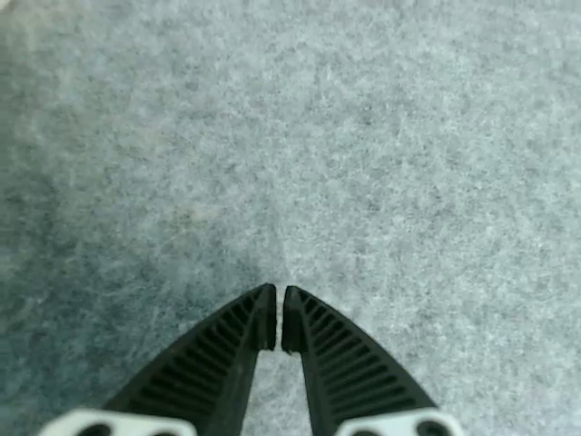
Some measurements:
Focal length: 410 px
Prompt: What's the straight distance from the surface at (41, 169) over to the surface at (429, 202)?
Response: 13.6 cm

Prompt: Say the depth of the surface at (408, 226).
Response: 15.4 cm

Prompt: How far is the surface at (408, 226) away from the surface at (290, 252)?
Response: 4.7 cm

